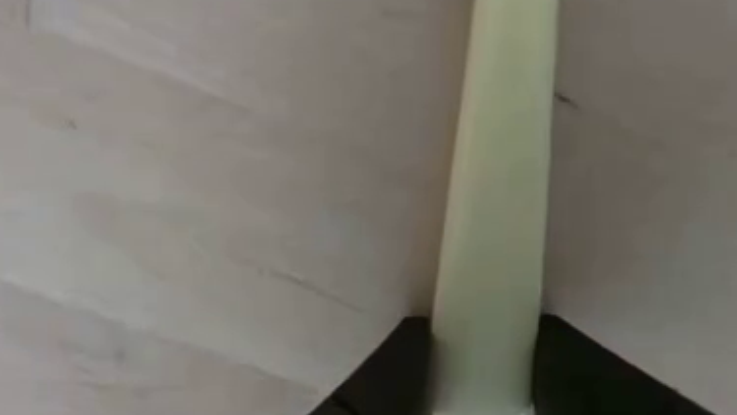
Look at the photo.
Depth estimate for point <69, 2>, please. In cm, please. I'd say 8.1 centimetres.
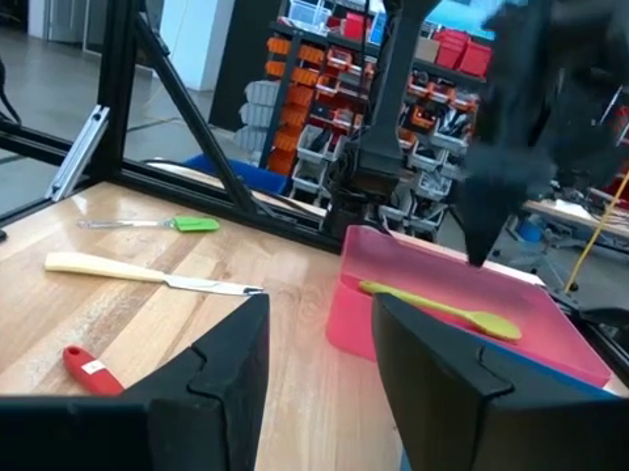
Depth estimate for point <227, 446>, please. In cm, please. I'd say 6.0 centimetres.
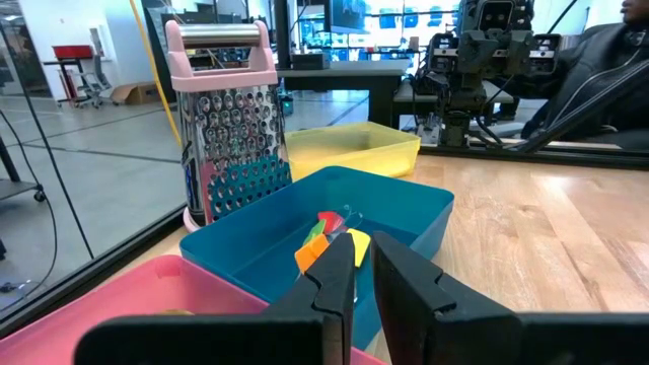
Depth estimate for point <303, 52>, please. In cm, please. I'd say 114.1 centimetres.
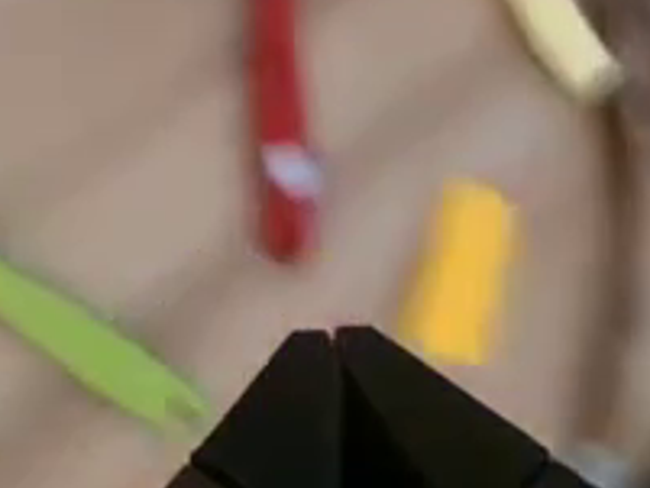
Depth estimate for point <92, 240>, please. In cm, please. I'd say 29.2 centimetres.
